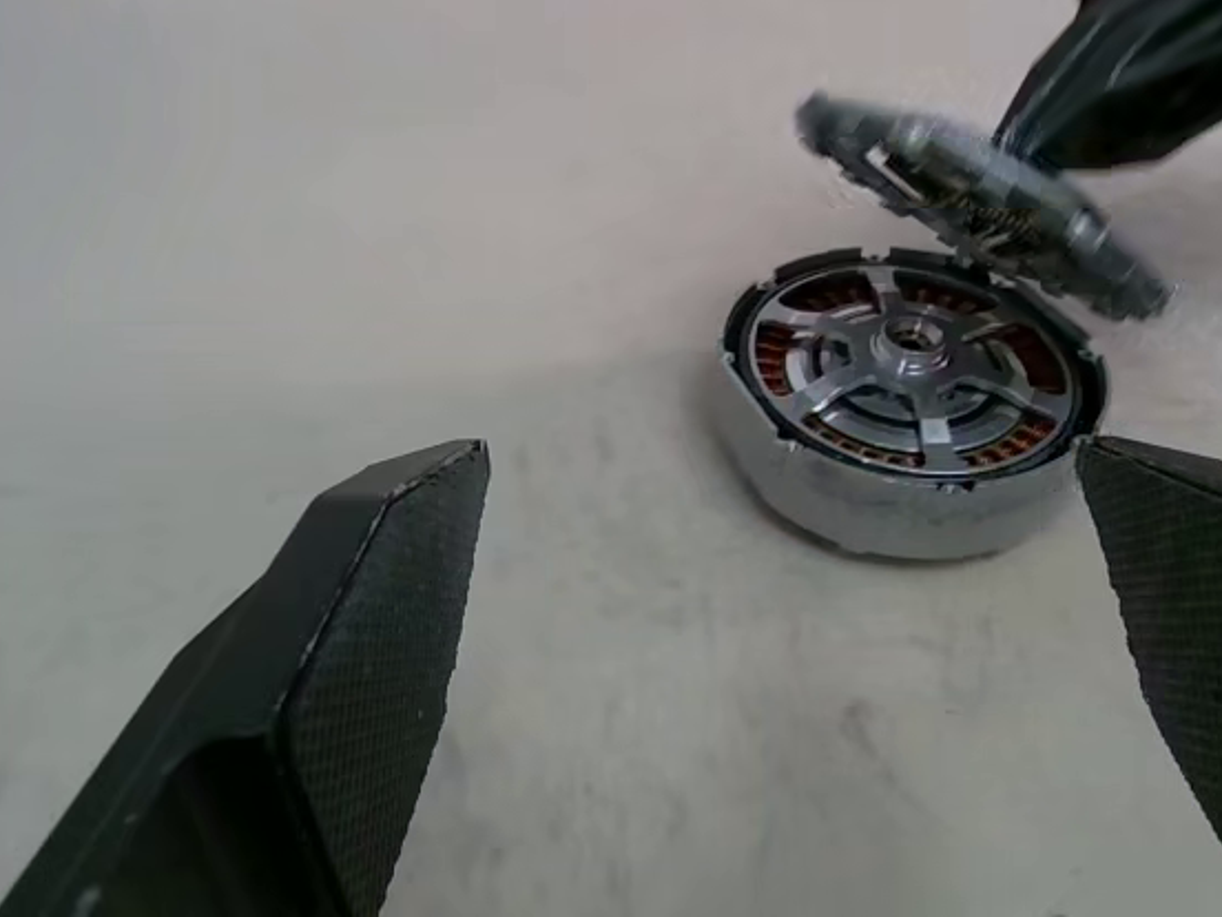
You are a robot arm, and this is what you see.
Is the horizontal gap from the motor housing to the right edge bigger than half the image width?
no
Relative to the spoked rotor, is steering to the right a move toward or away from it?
toward
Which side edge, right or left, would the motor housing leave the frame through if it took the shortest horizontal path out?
right
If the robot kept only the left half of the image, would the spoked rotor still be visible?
no
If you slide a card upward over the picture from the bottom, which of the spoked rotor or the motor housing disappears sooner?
the motor housing
